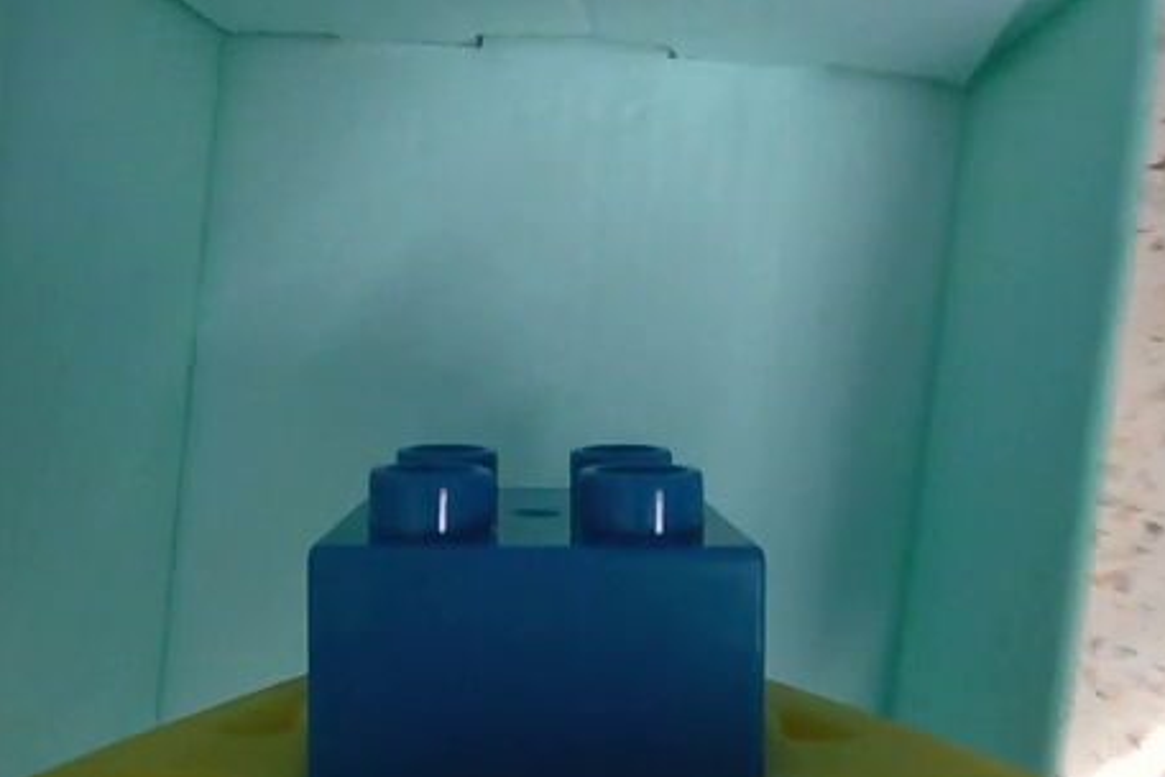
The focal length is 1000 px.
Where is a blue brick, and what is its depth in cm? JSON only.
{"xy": [537, 724], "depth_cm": 6.8}
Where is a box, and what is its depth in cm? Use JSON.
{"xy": [175, 180], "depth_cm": 13.2}
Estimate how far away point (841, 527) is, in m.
0.12
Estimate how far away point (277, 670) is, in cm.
14.0
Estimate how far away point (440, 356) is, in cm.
13.5
